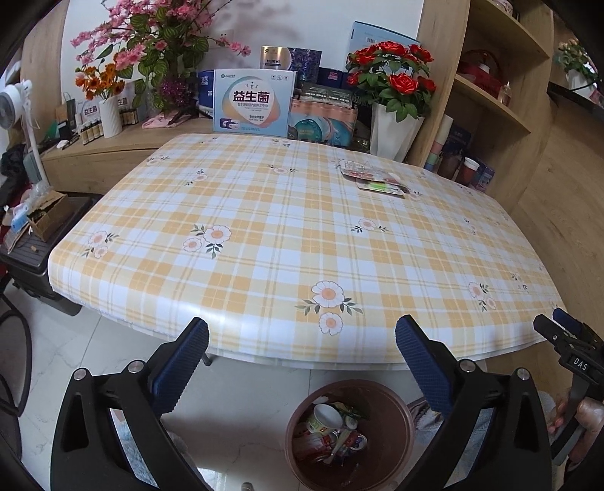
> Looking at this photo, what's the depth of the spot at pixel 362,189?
Around 46.7 centimeters.
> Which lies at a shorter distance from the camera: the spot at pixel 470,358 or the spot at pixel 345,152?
It's the spot at pixel 470,358.
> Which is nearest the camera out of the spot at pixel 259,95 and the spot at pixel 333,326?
Pretty sure it's the spot at pixel 333,326.
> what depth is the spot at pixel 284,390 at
Somewhere near 60.5 centimeters.
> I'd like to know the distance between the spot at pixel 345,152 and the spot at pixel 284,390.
Estimated: 72.5 centimeters.
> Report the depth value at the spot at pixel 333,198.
42.4 centimeters.
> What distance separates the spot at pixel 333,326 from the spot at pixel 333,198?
About 25.7 centimeters apart.
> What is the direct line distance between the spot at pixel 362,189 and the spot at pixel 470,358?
That's roughly 38.1 centimeters.
